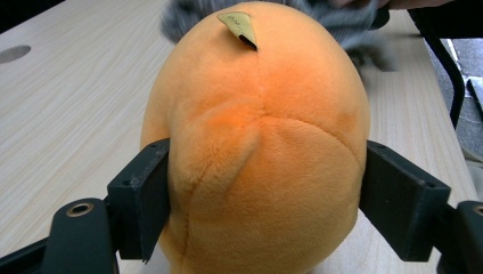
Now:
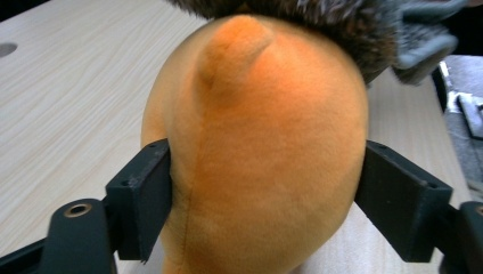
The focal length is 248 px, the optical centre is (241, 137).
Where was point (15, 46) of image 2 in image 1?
[29, 47]
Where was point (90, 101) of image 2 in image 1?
[102, 93]
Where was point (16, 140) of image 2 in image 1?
[37, 132]
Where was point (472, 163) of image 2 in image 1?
out of view
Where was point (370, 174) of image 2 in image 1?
on the gripper
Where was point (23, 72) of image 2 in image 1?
[39, 70]
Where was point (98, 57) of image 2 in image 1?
[107, 53]
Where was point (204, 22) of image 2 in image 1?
hidden
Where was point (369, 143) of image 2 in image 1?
on the gripper
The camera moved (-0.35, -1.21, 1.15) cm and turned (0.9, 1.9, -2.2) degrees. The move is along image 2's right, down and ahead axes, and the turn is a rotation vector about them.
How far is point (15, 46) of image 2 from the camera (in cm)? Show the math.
Match in image 1: (29, 47)
Lens distortion: small
Without the rotation = (29, 47) rotated by (-0.9, -1.9, 2.2) degrees = (19, 40)
Parallax in y = 40 − 46 = -6 px, too small to triangulate
Estimated depth ≈ 33.2 cm
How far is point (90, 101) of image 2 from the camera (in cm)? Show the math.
Match in image 1: (102, 93)
Lens distortion: small
Without the rotation = (102, 93) rotated by (-0.9, -1.9, 2.2) degrees = (93, 91)
Parallax in y = 91 − 101 = -10 px
Pixels from centre = 91 − 137 = -46 px
Depth = (focal length × move down − pixels from centre × move ahead) ÷ parallax = (248 × (-1.21) − (-46) × 1.15) ÷ (-10) = (-300.08 − (-52.9)) ÷ (-10) = -247.18 ÷ (-10) = 24.7 cm
